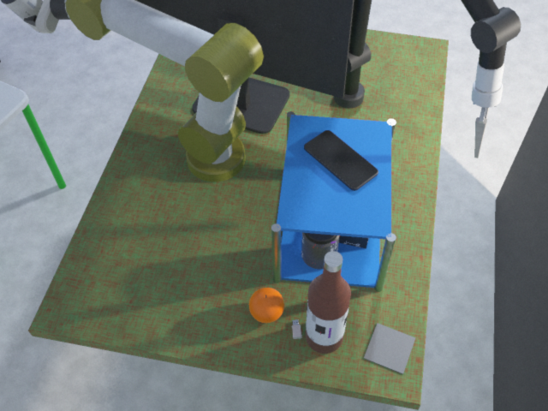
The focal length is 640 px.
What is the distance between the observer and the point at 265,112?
5.317 ft

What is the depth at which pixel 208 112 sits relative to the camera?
133.6 cm

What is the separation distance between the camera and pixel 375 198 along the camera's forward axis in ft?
4.020

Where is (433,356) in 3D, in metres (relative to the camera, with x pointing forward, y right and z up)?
(1.984, 0.503, -0.476)

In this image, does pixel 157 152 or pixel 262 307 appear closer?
pixel 262 307

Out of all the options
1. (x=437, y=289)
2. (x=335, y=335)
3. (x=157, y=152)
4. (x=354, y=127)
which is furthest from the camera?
(x=437, y=289)

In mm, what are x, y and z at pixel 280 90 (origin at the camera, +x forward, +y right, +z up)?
(1666, 17, 302)

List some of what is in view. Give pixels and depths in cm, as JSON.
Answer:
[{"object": "bottle", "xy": [327, 306], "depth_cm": 109.6}, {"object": "tile", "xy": [390, 348], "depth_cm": 125.3}, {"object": "monitor", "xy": [287, 43], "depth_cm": 143.2}, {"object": "phone", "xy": [341, 160], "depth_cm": 127.1}]

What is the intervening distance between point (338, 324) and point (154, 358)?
0.387 meters

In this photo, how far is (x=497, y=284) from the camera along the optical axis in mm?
2077

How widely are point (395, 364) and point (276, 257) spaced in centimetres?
31.3

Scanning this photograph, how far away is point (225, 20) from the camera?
55.74 inches

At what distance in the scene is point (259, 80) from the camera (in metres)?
1.704

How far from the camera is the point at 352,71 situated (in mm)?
1553

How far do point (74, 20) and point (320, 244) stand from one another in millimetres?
756

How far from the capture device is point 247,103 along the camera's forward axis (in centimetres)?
161.3

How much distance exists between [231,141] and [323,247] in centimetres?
35.0
